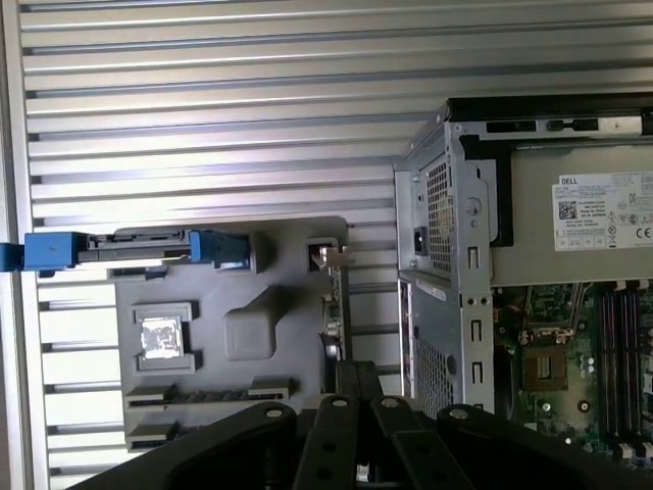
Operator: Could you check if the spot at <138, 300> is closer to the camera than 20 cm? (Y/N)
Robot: N.
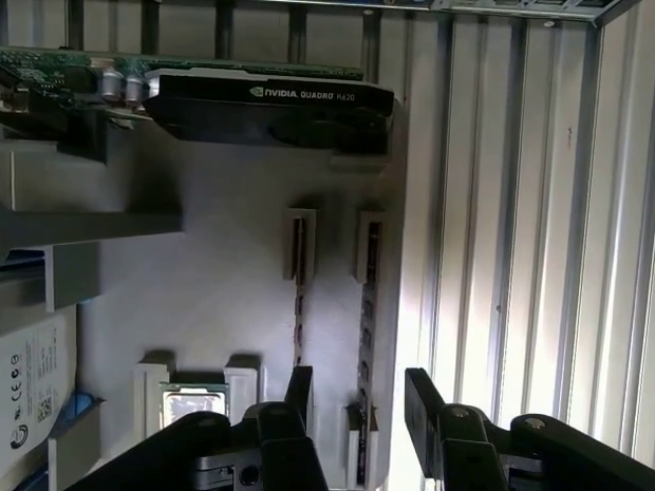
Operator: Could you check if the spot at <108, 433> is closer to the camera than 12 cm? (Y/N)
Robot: N.
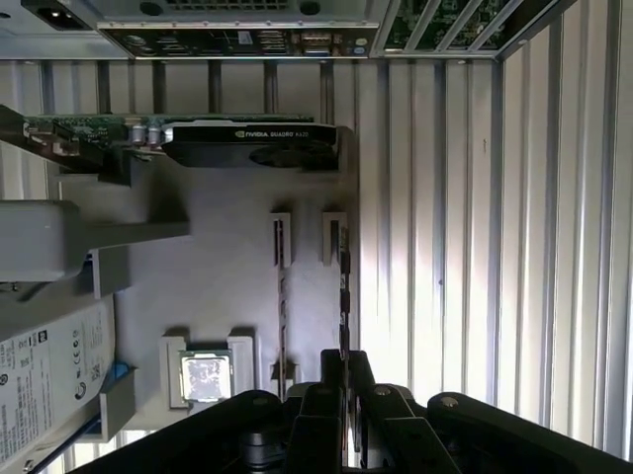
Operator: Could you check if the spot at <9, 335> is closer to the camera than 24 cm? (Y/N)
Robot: Y.
